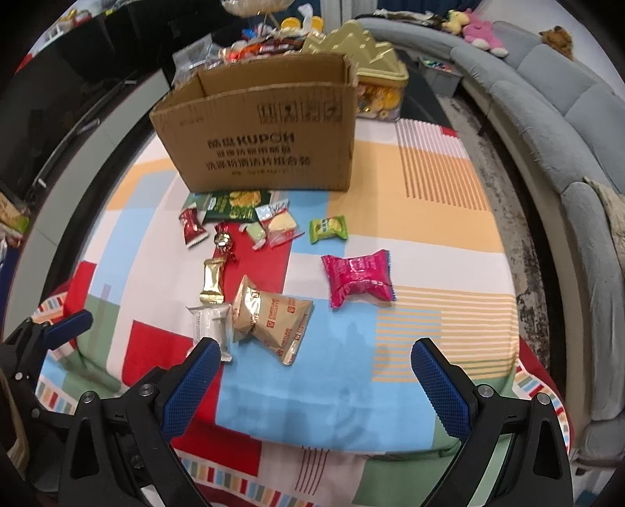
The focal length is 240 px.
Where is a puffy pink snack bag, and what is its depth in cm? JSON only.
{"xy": [367, 273], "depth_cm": 22.7}
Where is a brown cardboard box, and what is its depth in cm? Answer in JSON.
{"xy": [274, 122], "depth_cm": 20.6}
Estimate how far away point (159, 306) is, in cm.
25.2
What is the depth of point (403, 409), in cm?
19.6
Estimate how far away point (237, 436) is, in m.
0.22
